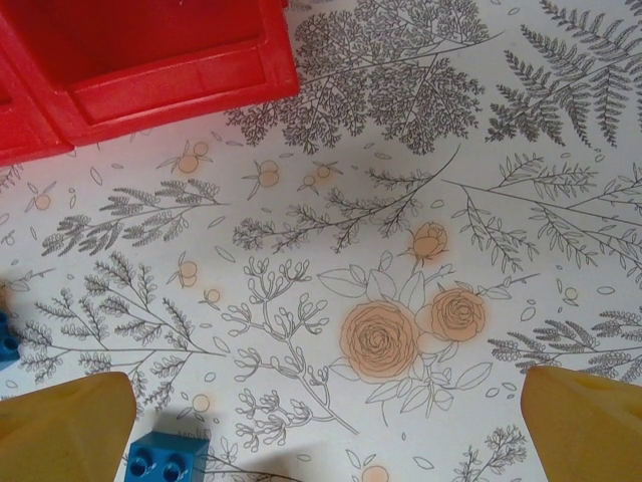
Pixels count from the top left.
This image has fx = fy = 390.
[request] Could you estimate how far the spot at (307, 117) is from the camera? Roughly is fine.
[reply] 22cm
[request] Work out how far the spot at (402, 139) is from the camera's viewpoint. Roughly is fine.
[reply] 21cm
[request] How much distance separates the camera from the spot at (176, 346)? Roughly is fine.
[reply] 21cm
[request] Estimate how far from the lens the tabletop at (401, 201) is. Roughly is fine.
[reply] 21cm
